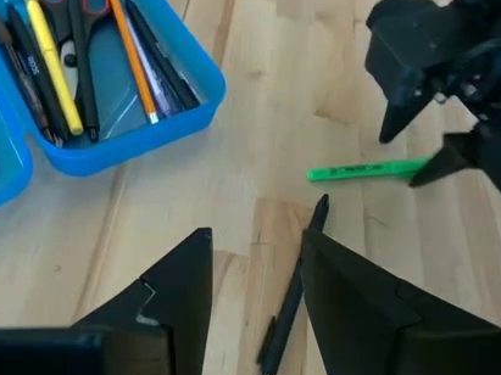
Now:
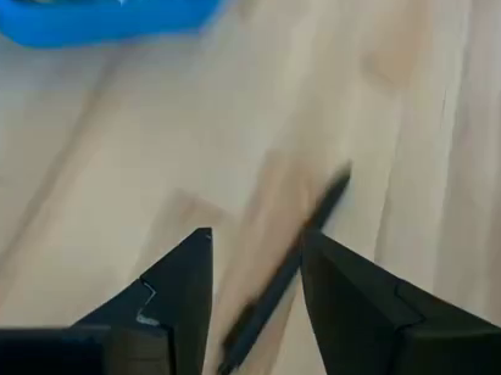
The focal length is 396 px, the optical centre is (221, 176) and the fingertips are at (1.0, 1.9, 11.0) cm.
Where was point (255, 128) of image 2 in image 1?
[242, 184]
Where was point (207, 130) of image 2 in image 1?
[205, 195]
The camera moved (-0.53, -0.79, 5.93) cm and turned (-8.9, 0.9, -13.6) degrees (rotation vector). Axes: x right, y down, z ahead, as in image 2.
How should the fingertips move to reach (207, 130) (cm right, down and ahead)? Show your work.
In image 1: (205, 195)
Lens distortion: small
Without the rotation = (205, 195) rotated by (8.9, -0.9, 13.6) degrees = (202, 129)
Disparity in x = 202 - 207 = -5 px, too small to triangulate
Estimated depth: about 23.8 cm
Right of the camera = (x - centre x) * depth / focal length = (207 - 221) * 23.8 / 396 = -0.8 cm
Down from the camera = (y - centre y) * depth / focal length = (130 - 176) * 23.8 / 396 = -2.8 cm
Offset = (right, down, depth) - fingertips = (-0.8, -2.8, 23.8) - (1.0, 1.9, 11.0) = (-1.8, -4.7, 12.8) cm
Is that point where the fingertips would close? no
